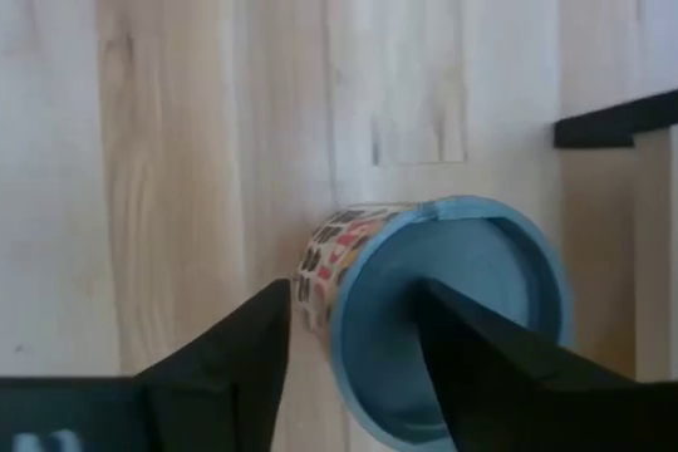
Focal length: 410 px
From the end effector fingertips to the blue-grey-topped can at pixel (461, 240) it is 3.2 centimeters.
